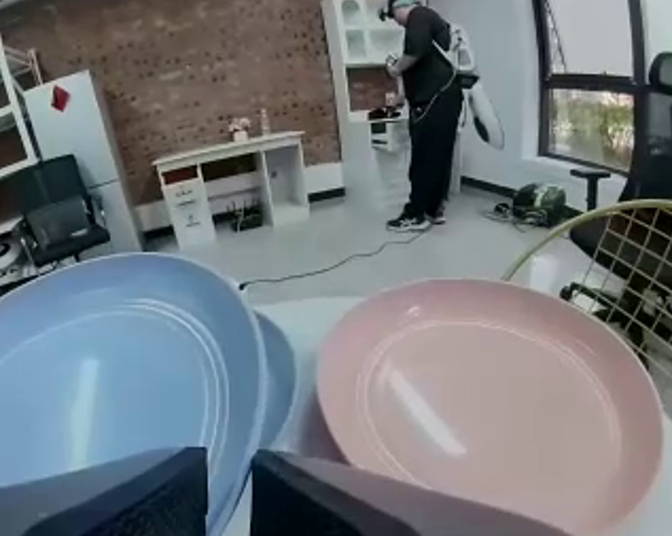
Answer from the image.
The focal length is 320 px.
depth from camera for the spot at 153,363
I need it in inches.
5.8 inches or so.
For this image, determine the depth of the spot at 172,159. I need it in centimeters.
211.8 centimeters.
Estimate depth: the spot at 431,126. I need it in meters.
Looks like 2.058 meters.
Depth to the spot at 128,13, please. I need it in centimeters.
Close to 194.9 centimeters.
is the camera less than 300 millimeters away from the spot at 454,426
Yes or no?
Yes
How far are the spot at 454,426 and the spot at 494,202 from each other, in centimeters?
approx 313.1 centimeters
